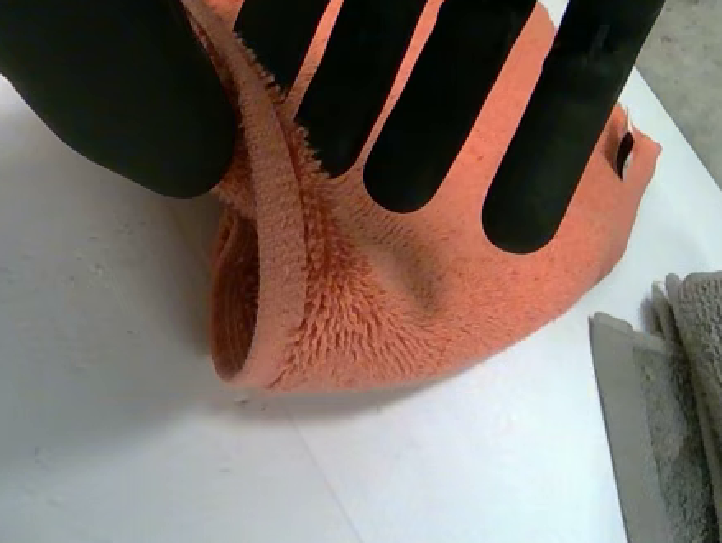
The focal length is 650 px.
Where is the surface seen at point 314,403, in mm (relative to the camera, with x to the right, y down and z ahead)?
(-11, 32, 160)

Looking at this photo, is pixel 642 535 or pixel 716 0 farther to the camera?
pixel 716 0

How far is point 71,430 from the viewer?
122 mm

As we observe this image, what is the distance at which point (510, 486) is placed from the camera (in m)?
0.19

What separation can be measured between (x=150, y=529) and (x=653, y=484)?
0.18 m

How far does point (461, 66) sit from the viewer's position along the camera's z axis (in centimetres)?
12.9

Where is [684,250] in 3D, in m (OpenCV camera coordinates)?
(0.197, -0.013, 0.408)

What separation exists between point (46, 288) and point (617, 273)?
10.31 inches

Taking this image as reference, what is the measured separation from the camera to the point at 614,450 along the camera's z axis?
23.5 centimetres

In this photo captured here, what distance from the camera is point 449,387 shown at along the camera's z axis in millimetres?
194

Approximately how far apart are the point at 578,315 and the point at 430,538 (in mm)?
131

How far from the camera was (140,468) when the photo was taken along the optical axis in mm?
128

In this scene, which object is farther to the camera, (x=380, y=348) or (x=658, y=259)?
(x=658, y=259)

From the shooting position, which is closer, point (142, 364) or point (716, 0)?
point (142, 364)

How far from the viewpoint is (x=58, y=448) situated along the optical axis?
0.12 metres

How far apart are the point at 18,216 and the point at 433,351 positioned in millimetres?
103

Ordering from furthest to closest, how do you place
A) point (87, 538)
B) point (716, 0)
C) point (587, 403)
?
point (716, 0) > point (587, 403) > point (87, 538)

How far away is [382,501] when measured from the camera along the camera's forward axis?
16.2cm

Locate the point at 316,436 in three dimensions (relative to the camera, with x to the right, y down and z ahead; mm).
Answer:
(-11, 39, 157)

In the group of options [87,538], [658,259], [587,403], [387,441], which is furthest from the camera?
[658,259]

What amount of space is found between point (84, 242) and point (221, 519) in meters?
0.07

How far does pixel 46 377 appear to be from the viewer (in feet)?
0.40
